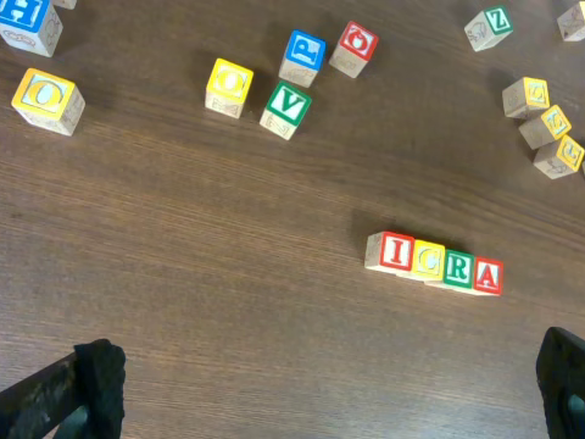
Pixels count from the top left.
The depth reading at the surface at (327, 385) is 31.9 cm.
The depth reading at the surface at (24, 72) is 30.8 cm.
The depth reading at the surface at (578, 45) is 46.3 cm.
